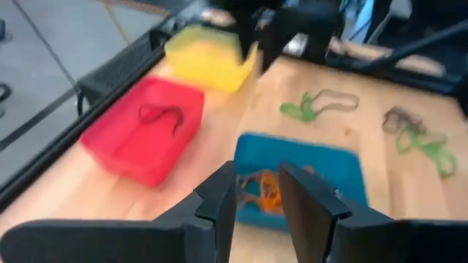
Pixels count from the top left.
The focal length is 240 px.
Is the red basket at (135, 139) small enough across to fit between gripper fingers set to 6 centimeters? no
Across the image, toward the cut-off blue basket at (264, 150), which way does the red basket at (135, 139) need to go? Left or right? right
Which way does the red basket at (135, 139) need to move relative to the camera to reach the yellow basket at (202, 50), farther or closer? farther
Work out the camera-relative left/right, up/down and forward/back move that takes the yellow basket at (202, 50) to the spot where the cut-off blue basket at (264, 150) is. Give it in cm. 13.6 centimeters to the right / 24.9 centimeters down / 24.1 centimeters back
